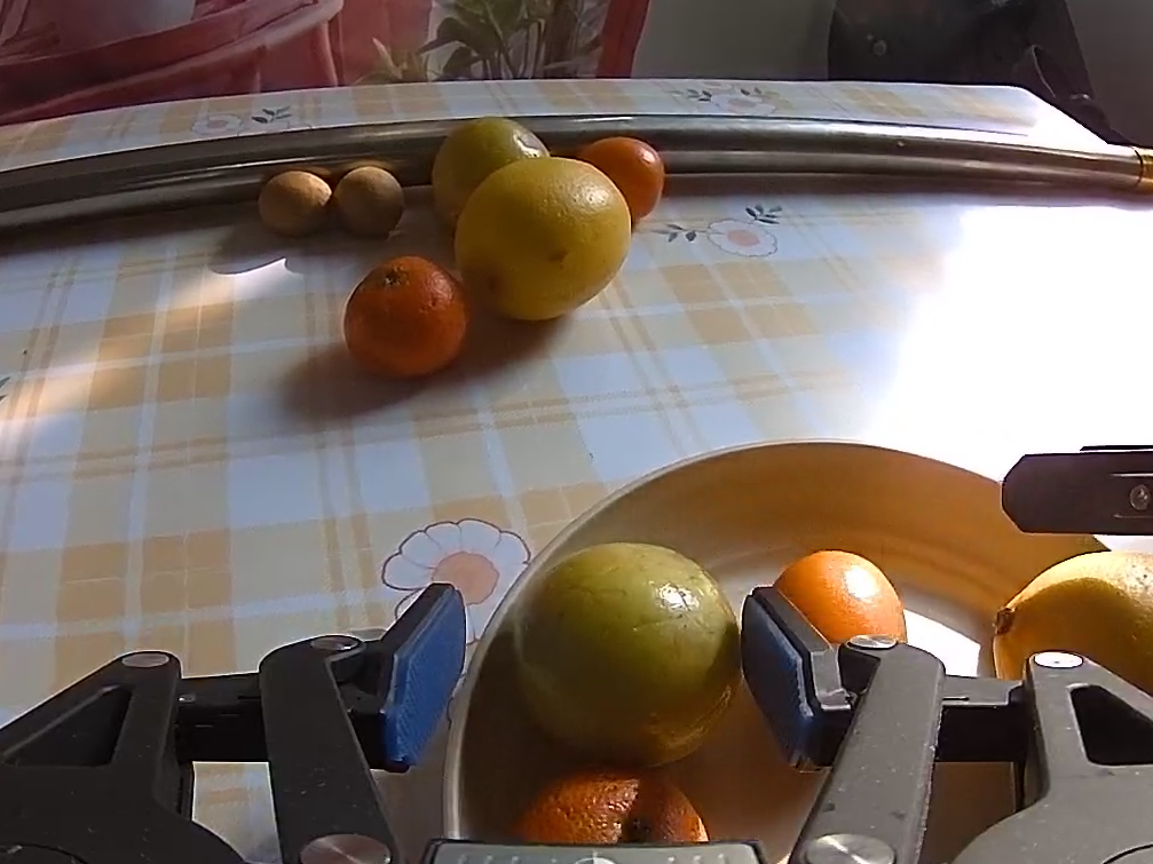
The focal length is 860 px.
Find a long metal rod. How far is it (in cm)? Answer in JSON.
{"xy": [39, 188], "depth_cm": 29.0}
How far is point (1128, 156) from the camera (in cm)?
47.5
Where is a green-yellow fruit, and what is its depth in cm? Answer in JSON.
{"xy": [630, 650], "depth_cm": 13.6}
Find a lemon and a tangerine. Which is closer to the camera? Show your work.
Lemon: pixel (1115, 633), depth ≈ 16.0 cm
Tangerine: pixel (405, 316), depth ≈ 25.0 cm
Comparison: 16.0 < 25.0
Closer: lemon
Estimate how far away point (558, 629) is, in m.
0.140
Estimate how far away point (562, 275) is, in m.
0.268
